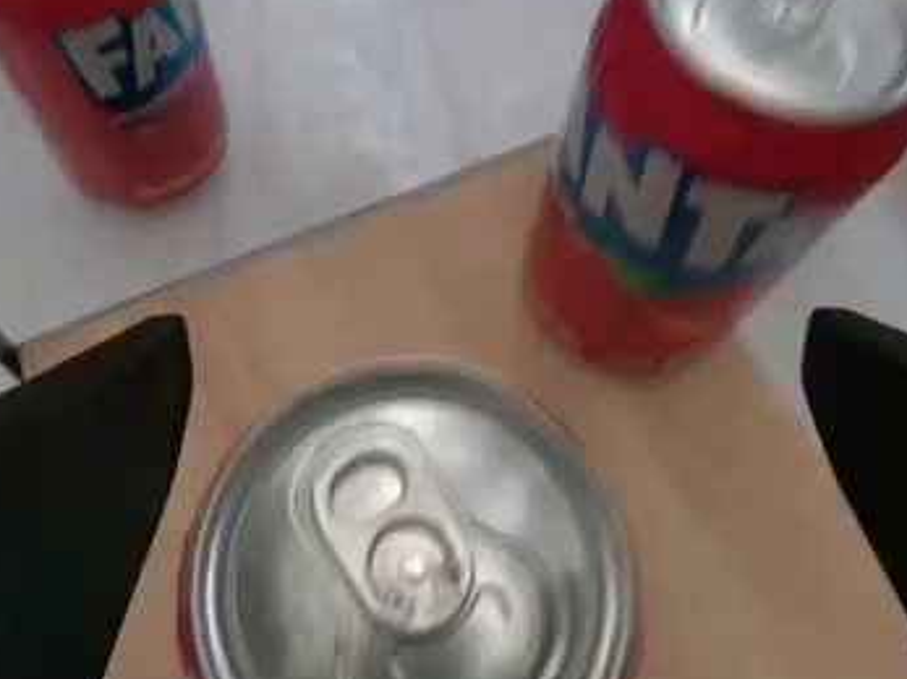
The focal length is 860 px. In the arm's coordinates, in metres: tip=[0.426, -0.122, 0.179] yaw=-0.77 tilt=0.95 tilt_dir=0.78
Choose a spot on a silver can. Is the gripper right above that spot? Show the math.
Silver can: at (403, 568)
Where the gripper would land: (429, 623)
Error right in the picture ~ -0.012 m
Error up in the picture ~ -0.020 m, after correcting for the viewing angle (in raw pixels, the point is above the landing spot)
Picture right, in the arm's axes = (cos(yaw), sin(yaw)) = (cos(-0.77), sin(-0.77)) = (0.718, -0.696)
Picture up, in the arm's axes = (-sin(yaw), cos(yaw)) = (0.696, 0.718)
Move = error right * picture right + error up * picture up = -0.012 * (0.718, -0.696) + (-0.020) * (0.696, 0.718) = (-0.023, -0.006) m
Target = tip + move = (0.426, -0.122) + (-0.023, -0.006) = (0.403, -0.128) m
Distance to move = sqrt((-0.023)**2 + (-0.006)**2) = 0.024 m
Lined up (within 0.02 m)? 0.024 >= 0.02, so no
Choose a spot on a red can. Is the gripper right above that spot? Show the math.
Red can: at (764, 53)
Where the gripper would land: (429, 623)
Error right in the picture ~ 0.053 m
Error up in the picture ~ 0.068 m
Picture right, in the arm's axes = (cos(yaw), sin(yaw)) = (cos(-0.77), sin(-0.77)) = (0.718, -0.696)
Picture up, in the arm's axes = (-sin(yaw), cos(yaw)) = (0.696, 0.718)
Move = error right * picture right + error up * picture up = 0.053 * (0.718, -0.696) + 0.068 * (0.696, 0.718) = (0.085, 0.012) m
Target = tip + move = (0.426, -0.122) + (0.085, 0.012) = (0.511, -0.110) m
Distance to move = sqrt(0.085**2 + 0.012**2) = 0.086 m
Lined up (within 0.02 m)? 0.086 >= 0.02, so no
